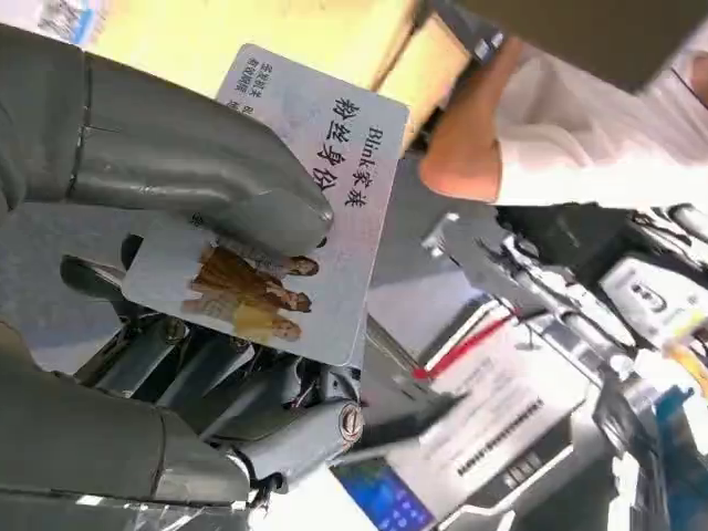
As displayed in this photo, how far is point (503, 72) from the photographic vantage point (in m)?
0.671

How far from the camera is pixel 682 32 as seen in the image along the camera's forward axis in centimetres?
29.0

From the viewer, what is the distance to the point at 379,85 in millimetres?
573

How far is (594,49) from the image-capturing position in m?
0.332

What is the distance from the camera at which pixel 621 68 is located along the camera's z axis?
0.317 meters

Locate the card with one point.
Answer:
[356,238]
